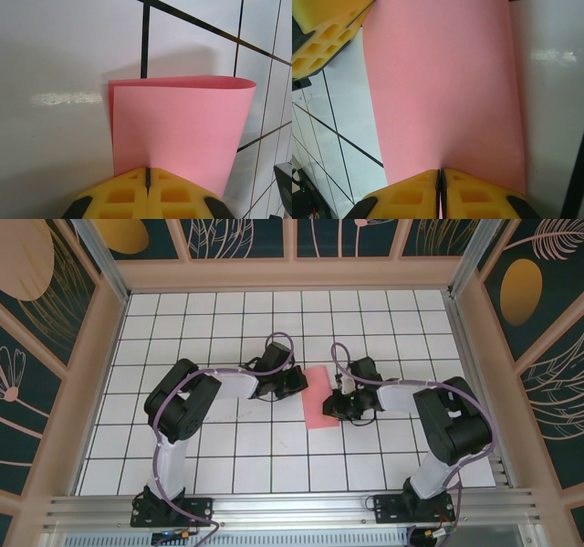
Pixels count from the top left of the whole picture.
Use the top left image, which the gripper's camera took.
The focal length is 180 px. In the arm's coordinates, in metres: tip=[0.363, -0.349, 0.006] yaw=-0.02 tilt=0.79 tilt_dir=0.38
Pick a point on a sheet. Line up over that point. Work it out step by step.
Sheet: at (183, 132)
Where the gripper would land: (144, 174)
Offset right in the image ~ 0.015 m
Offset up in the image ~ 0.023 m
Image right, in the arm's axes = (cos(yaw), sin(yaw)) = (cos(-0.02), sin(-0.02)) = (1.000, -0.020)
Image up, in the arm's axes = (-sin(yaw), cos(yaw)) = (0.020, 1.000)
Move = offset right * image right + offset up * image up = 0.015 * (1.000, -0.020) + 0.023 * (0.020, 1.000) = (0.015, 0.023) m
Target = tip + move = (0.363, -0.349) + (0.015, 0.023) = (0.378, -0.326) m
Distance to move = sqrt(0.015**2 + 0.023**2) = 0.027 m
Lined up to begin with (within 0.02 m)? 0.027 >= 0.02, so no
